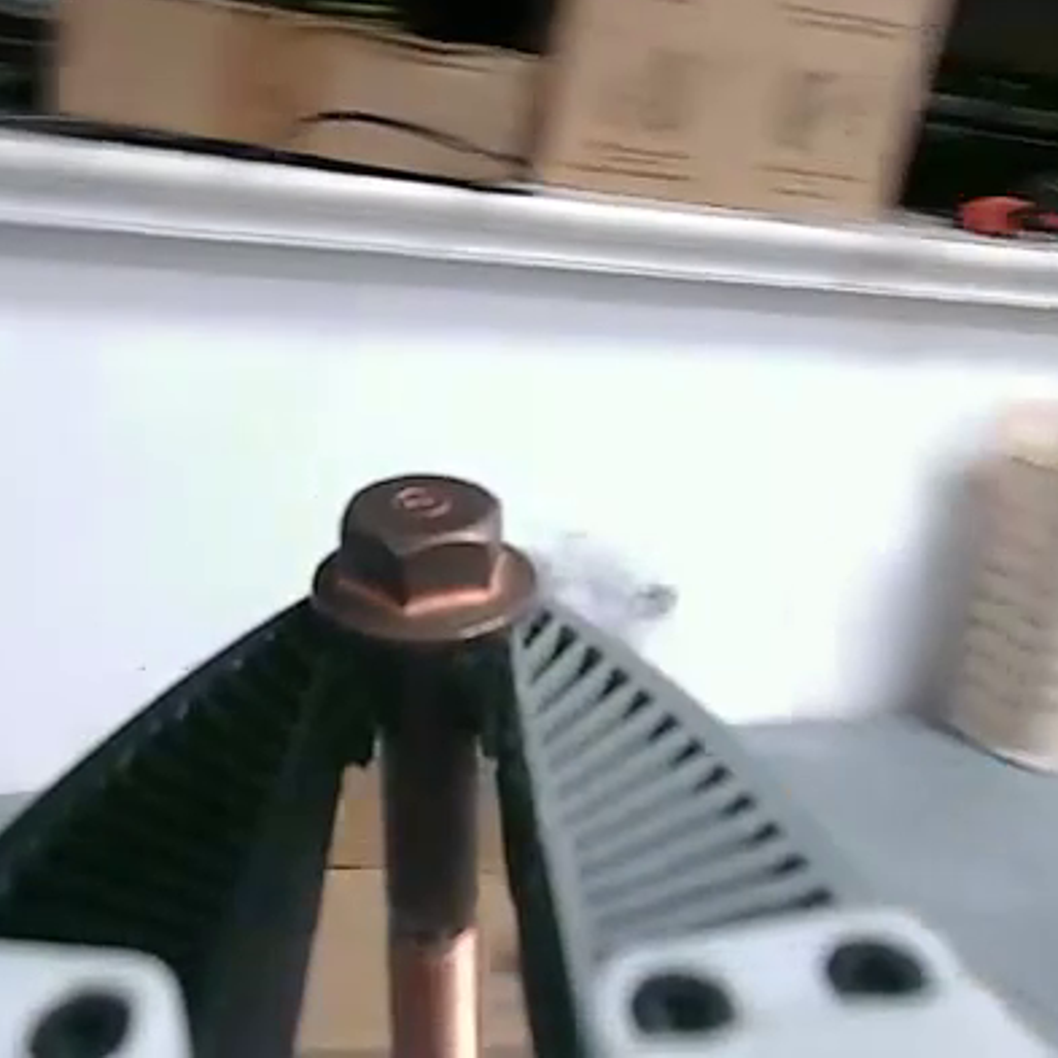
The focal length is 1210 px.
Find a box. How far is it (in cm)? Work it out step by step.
Position in the image: (144, 60)
Endpoints: (55, 43), (531, 121)
Span in pixels = √((531 - 55)² + (121 - 43)²) = 482 px
True span ≈ 19.1 cm
Distance = focal length · true span / span in pixels = 1210 · 19.1 / 482 = 47.9 cm
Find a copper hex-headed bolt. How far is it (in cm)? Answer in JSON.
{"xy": [421, 572], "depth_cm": 11.4}
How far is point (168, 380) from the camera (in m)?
0.49
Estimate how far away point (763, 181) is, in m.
0.52
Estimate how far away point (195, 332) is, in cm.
48.5
